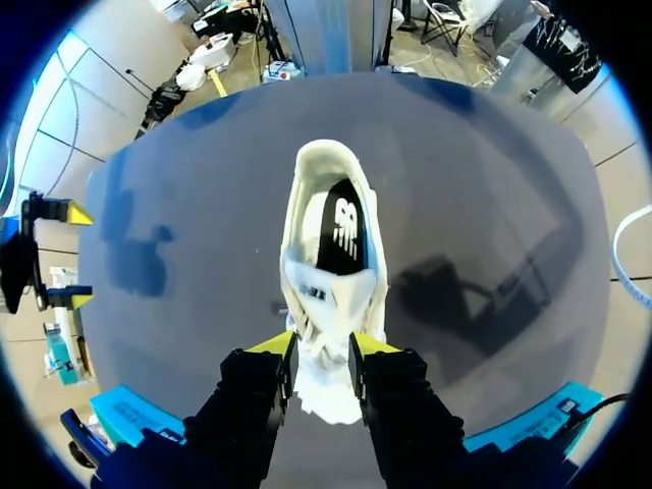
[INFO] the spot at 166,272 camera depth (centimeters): 28.3
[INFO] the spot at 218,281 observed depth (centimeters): 26.9
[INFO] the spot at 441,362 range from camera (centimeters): 22.3
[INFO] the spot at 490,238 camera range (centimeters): 22.9
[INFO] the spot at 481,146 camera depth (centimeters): 24.1
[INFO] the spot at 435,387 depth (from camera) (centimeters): 21.9
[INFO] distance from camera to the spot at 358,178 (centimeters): 15.9
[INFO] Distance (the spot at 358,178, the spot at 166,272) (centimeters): 32.3
